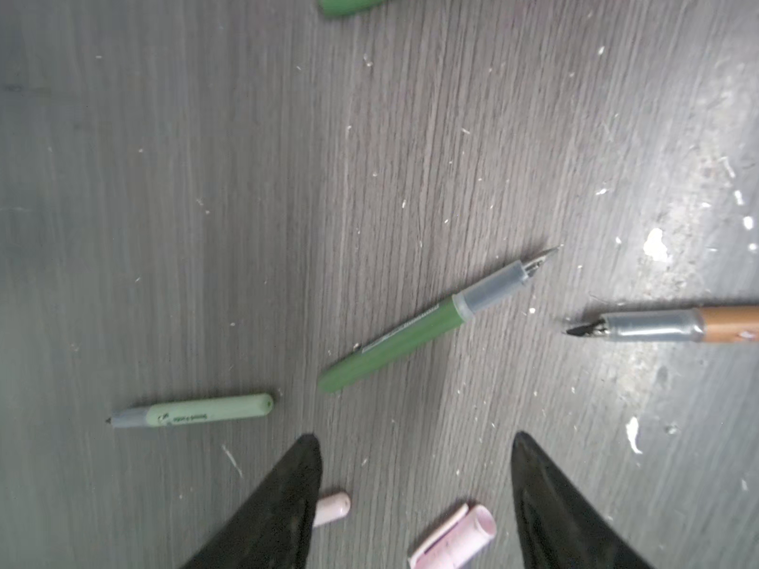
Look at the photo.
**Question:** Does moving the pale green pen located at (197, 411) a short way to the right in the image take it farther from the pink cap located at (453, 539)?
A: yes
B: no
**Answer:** B

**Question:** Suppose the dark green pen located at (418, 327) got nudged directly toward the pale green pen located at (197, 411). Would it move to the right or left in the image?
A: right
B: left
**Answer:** B

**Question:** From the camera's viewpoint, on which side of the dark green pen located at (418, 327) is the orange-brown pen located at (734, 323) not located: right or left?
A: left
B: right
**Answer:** A

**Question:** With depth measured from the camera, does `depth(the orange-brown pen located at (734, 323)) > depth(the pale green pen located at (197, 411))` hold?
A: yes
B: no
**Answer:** B

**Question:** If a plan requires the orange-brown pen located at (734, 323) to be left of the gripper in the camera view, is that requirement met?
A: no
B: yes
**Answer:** A

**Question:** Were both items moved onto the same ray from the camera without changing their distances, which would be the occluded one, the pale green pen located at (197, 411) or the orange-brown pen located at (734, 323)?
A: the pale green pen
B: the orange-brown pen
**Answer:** A

